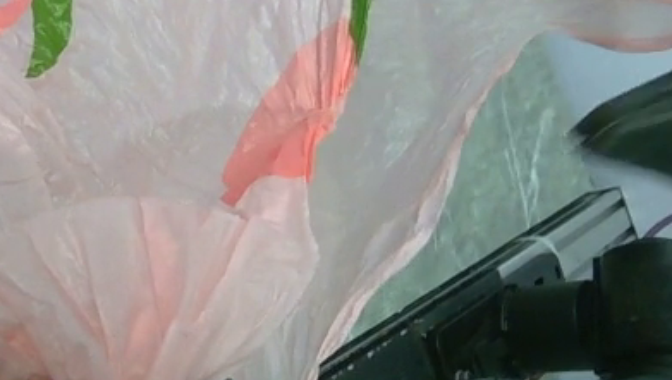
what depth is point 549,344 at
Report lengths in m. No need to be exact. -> 0.53
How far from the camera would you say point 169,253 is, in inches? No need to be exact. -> 4
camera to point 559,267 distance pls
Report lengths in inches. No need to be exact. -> 26
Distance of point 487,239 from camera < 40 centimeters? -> Nope
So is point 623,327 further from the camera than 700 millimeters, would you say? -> Nope
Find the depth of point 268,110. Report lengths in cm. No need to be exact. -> 18
